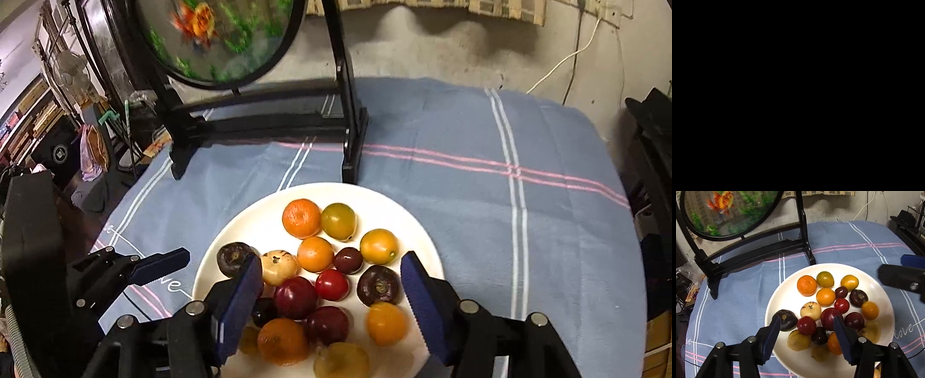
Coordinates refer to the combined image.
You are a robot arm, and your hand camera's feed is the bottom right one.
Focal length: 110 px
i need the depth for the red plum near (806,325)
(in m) approximately 0.174 meters
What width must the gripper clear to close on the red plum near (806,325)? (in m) approximately 0.030 meters
